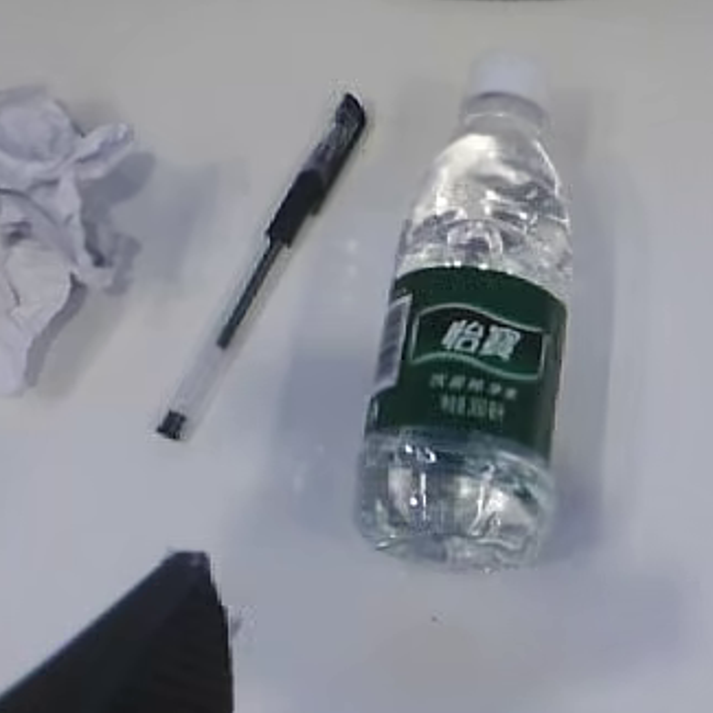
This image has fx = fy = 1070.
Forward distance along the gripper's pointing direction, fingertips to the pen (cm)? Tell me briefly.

27.9 cm from the fingertips.

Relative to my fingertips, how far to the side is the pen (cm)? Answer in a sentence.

It comes to 8.2 cm left.

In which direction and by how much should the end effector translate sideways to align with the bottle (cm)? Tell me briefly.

0.4 cm left, approximately.

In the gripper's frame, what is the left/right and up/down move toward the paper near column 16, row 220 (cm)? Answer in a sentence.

It's 15.7 cm left and 3.7 cm down in the gripper's frame.

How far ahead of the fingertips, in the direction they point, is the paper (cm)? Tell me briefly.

25.6 cm forward.

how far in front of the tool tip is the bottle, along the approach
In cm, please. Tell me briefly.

About 19.5 cm, forward only.

